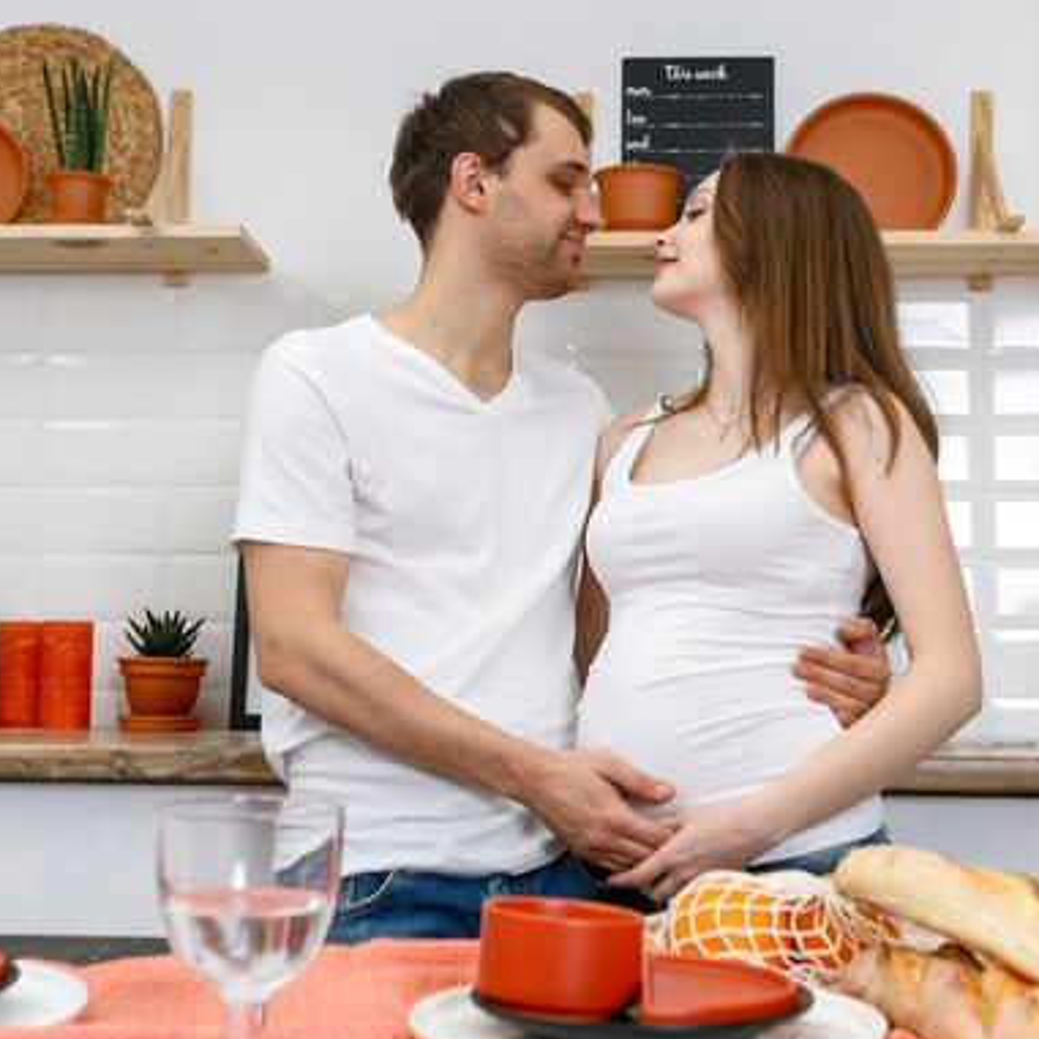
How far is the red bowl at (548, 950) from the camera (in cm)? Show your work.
Opposite edges: (477, 956), (643, 956)
True span ≈ 8.0 cm
Span in the image = 643 - 477 = 166 px
Focal length ≈ 1600 px
Distance = focal length × true span / span in the image = 1600 × 8.0 / 166 = 77.1 cm
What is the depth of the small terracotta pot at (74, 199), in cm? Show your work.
Opposite edges: (47, 196), (108, 196)
True span ≈ 9.9 cm
Span in the image = 108 - 47 = 61 px
Distance = focal length × true span / span in the image = 1600 × 9.9 / 61 = 259.7 cm
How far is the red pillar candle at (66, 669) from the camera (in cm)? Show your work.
Opposite edges: (68, 620), (64, 731)
True span ≈ 18.3 cm
Span in the image = √((68 - 64)² + (731 - 620)²) = 111 px
Distance = focal length × true span / span in the image = 1600 × 18.3 / 111 = 263.8 cm
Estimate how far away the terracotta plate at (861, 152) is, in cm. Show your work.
Opposite edges: (812, 110), (946, 218)
True span ≈ 28.5 cm
Span in the image = √((946 - 812)² + (218 - 110)²) = 172 px
Distance = focal length × true span / span in the image = 1600 × 28.5 / 172 = 265.1 cm
